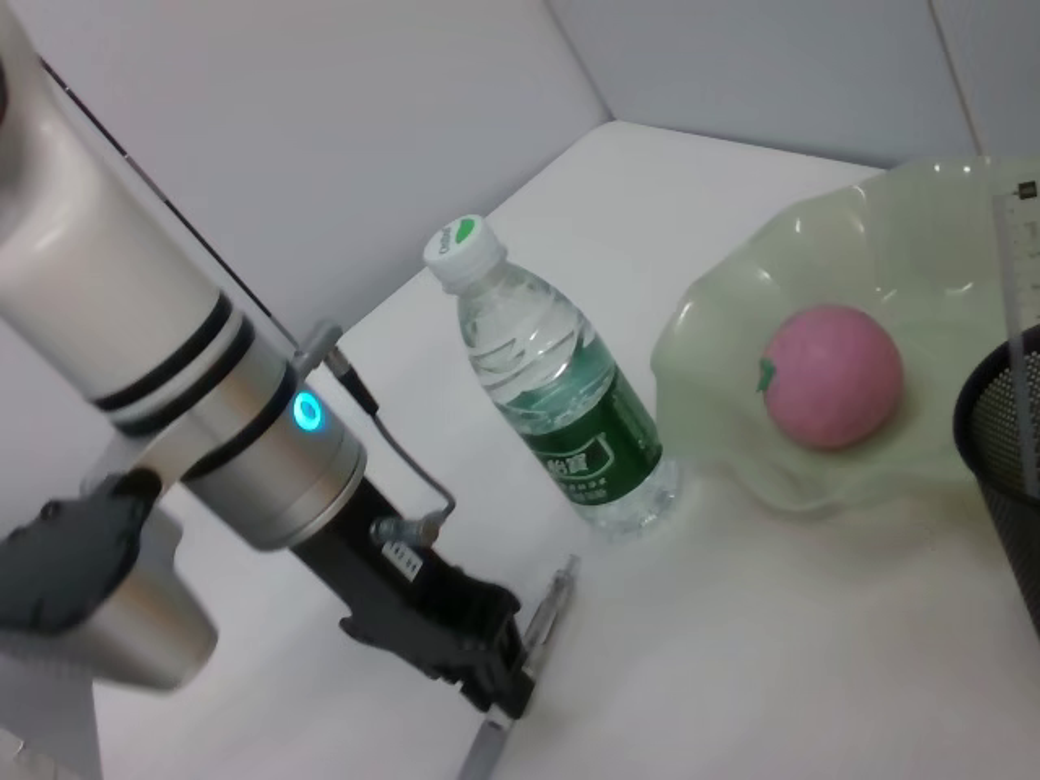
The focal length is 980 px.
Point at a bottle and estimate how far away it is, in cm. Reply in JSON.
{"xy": [561, 408], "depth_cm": 44.8}
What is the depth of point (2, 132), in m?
0.282
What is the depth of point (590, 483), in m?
0.473
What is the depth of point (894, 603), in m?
0.392
